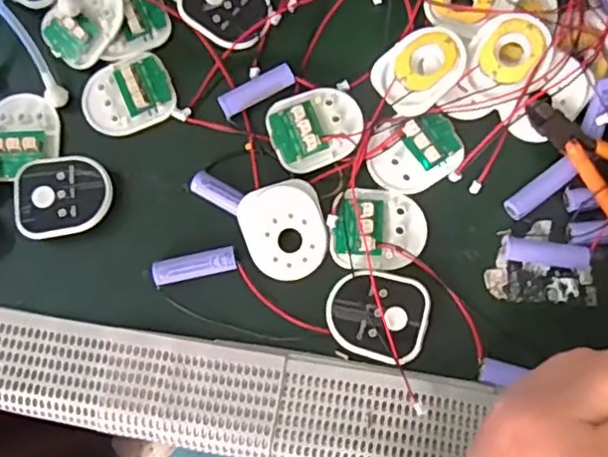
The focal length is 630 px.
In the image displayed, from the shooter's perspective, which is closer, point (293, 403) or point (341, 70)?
point (293, 403)

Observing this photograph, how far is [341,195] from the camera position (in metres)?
0.389

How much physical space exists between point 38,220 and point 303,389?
0.191 m

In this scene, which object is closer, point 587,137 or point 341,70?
point 587,137

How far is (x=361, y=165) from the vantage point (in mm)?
395

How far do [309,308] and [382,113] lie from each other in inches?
5.13

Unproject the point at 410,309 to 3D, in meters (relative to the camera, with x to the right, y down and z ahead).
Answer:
(0.063, 0.047, 0.369)

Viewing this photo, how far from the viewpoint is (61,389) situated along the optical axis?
384mm

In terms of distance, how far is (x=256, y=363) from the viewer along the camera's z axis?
0.378m

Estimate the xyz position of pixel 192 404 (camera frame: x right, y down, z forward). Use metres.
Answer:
(-0.065, 0.103, 0.378)

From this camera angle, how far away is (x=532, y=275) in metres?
0.381

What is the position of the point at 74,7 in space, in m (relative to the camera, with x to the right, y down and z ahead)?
(-0.147, -0.143, 0.414)

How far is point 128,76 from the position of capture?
0.409m

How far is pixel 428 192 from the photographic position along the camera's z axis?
39.2 centimetres

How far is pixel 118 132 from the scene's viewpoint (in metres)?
0.413

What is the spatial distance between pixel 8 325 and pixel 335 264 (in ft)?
0.668

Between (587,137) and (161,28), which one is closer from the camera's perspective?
(587,137)

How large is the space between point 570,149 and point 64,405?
1.104 feet

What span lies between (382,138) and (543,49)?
112mm

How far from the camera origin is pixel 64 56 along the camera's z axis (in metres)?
0.426

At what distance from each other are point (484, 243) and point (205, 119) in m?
0.194
